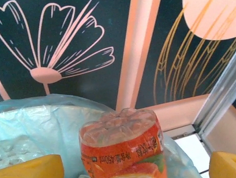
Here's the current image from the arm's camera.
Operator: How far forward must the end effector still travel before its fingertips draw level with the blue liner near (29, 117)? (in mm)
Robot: The blue liner near (29, 117) is 90 mm ahead.
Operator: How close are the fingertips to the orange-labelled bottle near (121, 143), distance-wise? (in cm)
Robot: That's about 3.7 cm.
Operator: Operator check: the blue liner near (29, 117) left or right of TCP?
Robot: The answer is left.
